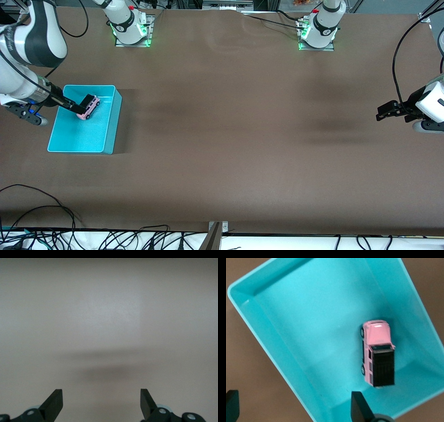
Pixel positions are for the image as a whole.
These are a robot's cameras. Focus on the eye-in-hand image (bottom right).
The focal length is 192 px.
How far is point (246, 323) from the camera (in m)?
0.253
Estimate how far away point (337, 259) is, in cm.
36.5
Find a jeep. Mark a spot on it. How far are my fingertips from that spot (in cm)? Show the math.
Where the fingertips would meet: pixel (297, 395), depth: about 16.4 cm
Jeep: pixel (377, 352), depth: about 32.5 cm
Ahead = object depth - fingertip depth = 32.5 - 16.4 = 16.1 cm
Right of the fingertips: about 12.6 cm
Down from the fingertips: about -1.4 cm
Distance = sqrt(ahead^2 + right^2 + down^2) = sqrt(16.1^2 + 12.6^2 + (-1.4)^2) = 20.5 cm
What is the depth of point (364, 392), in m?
0.400
